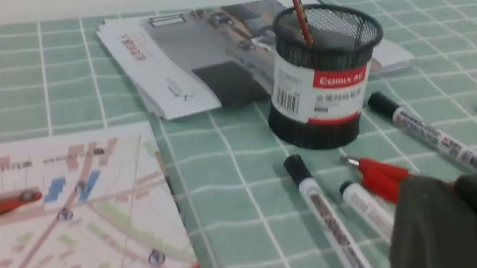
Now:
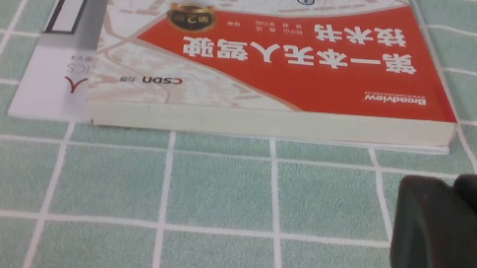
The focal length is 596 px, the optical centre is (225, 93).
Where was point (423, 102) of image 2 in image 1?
out of view
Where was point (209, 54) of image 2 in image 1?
out of view
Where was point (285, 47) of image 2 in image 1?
out of view
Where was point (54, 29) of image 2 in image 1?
out of view
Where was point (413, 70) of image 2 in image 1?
out of view
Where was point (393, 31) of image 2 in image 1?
out of view
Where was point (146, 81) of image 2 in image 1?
out of view
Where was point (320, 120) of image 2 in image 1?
out of view
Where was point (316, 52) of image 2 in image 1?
out of view
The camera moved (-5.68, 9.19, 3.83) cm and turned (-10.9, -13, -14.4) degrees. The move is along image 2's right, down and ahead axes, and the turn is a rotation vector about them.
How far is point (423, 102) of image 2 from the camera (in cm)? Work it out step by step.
In image 1: out of view, so can't triangulate
Estimated depth ≈ 29.6 cm
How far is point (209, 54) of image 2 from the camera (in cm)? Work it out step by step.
In image 1: out of view, so can't triangulate
Estimated depth ≈ 30.9 cm
